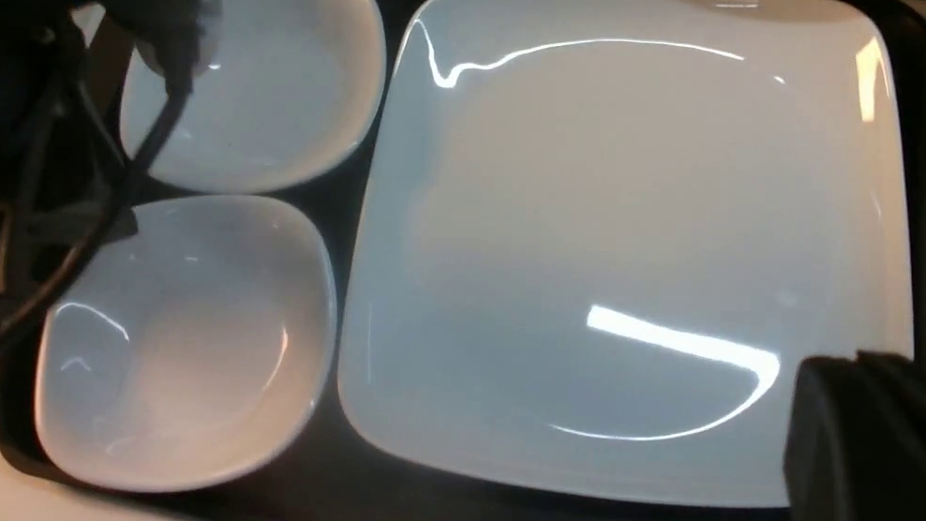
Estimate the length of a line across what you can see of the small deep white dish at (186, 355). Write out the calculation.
Actual span ≈ 12.2 cm
Opposite edges: (41, 343), (334, 343)
Span in pixels = 334 - 41 = 293 px
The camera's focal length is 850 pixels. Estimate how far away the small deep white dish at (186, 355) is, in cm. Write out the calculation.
Depth = focal length * actual span / span in pixels = 850 * 12.2 / 293 = 35.4 cm
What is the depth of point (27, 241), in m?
0.266
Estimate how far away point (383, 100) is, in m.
0.415
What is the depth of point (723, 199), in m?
0.392
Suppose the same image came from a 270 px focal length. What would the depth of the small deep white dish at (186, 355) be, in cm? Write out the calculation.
Depth = focal length * actual span / span in pixels = 270 * 12.2 / 293 = 11.2 cm
